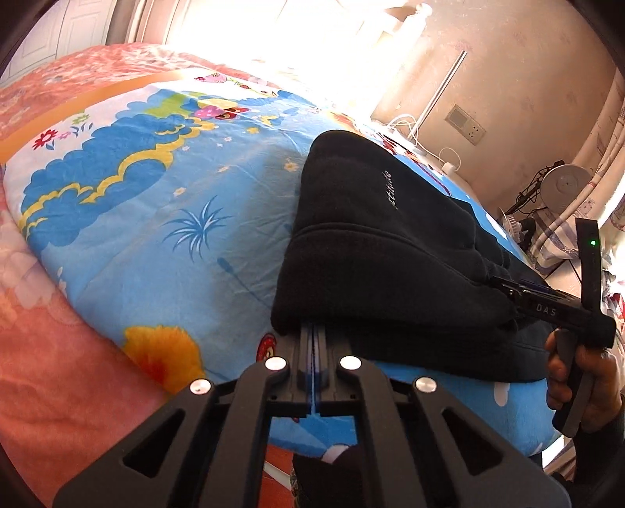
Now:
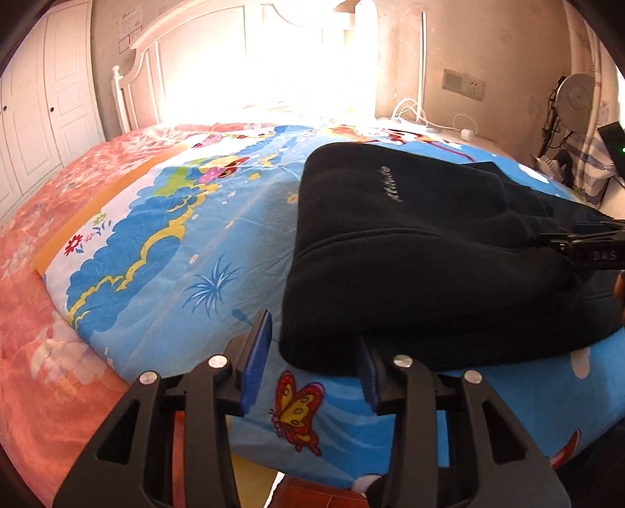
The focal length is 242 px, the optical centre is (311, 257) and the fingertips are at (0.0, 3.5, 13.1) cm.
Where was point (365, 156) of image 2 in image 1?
[373, 155]
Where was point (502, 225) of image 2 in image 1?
[467, 259]
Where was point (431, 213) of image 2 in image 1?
[421, 230]
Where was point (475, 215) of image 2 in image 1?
[451, 245]
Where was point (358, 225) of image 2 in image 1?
[360, 219]
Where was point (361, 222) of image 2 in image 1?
[362, 218]
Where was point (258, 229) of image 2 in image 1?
[254, 184]
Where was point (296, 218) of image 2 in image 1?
[295, 188]
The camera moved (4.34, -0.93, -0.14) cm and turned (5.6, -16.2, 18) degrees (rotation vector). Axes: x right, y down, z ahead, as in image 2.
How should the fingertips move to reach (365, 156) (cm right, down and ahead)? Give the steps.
In image 1: (373, 155)
Lens distortion: small
With the camera's turn undone = (373, 155) rotated by (-5.6, 16.2, -18) degrees = (413, 147)
Parallax in x = 413 - 365 = 48 px
Pixels from centre = 413 - 311 = 102 px
Depth = (focal length * move right - pixels from centre * move ahead) / parallax = (242 * 4.34 - 102 * (-0.14)) / 48 = (1050.28 - (-14.28)) / 48 = 1064.56 / 48 = 22.2 cm
Right of the camera ≈ 5.4 cm
Down from the camera ≈ -10.0 cm
Offset = (right, down, depth) - fingertips = (5.4, -10.0, 22.2) - (0.0, 3.5, 13.1) = (5.4, -13.5, 9.1) cm
Is that point where the fingertips would close? no
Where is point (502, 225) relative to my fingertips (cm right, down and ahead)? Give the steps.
In image 1: (467, 259)
Lens distortion: too large to triangulate
Depth ≈ 15.7 cm
Right of the camera ≈ 16.2 cm
Down from the camera ≈ -2.7 cm
Offset = (right, down, depth) - fingertips = (16.2, -2.7, 15.7) - (0.0, 3.5, 13.1) = (16.2, -6.2, 2.6) cm
Is that point where the fingertips would close? no
